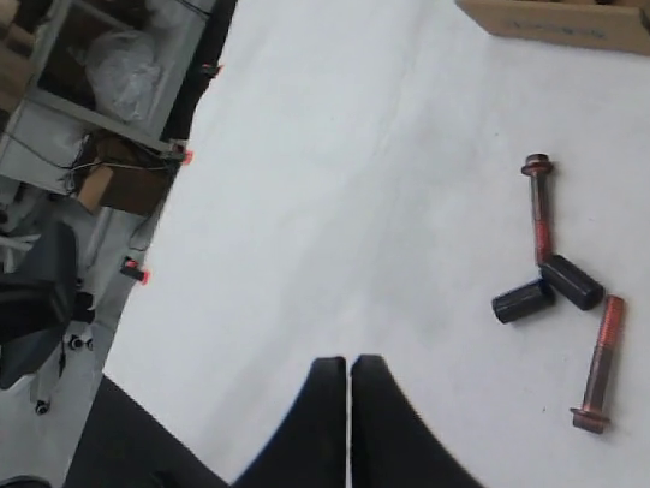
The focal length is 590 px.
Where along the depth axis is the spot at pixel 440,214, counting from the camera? Somewhere near 44.3 centimeters.
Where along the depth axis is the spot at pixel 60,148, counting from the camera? Somewhere near 259.0 centimeters.
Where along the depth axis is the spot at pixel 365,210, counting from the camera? Somewhere near 50.7 centimeters.
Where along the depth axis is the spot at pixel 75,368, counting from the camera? Somewhere near 273.1 centimeters.
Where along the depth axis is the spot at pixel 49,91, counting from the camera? Somewhere near 240.9 centimeters.
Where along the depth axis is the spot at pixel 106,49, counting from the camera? Somewhere near 257.3 centimeters.
